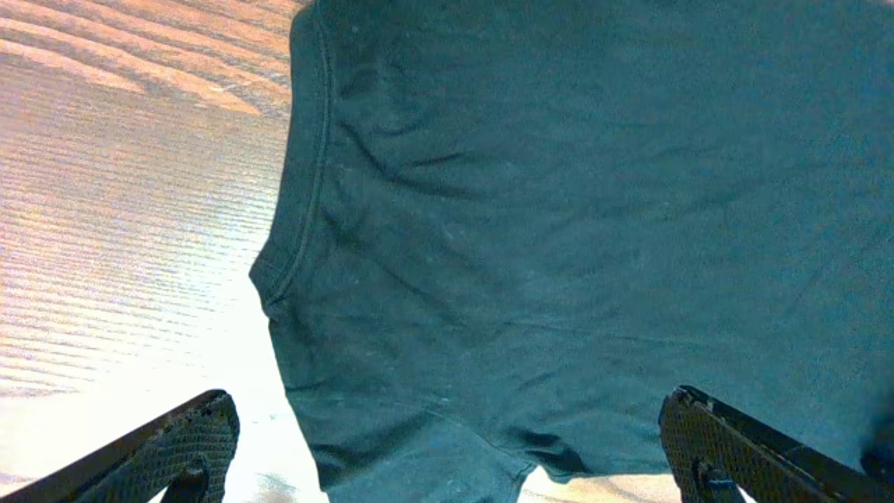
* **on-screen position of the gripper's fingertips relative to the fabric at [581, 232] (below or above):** below
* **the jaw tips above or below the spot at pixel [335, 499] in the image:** above
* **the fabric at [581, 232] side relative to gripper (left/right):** right
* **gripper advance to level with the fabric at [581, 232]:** 21 cm
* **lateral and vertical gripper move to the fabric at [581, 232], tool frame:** right: 9 cm, down: 5 cm
